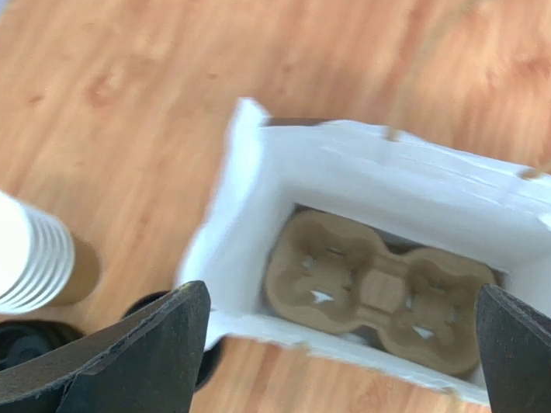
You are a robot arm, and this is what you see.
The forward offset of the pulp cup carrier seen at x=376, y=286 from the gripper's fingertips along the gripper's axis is 7.1 inches.
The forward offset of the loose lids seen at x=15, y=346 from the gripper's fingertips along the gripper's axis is 4.9 inches.
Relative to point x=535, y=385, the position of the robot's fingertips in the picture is higher.
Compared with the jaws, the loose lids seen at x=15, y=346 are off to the left.
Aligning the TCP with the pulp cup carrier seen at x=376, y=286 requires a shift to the right.
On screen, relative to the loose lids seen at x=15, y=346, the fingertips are higher.
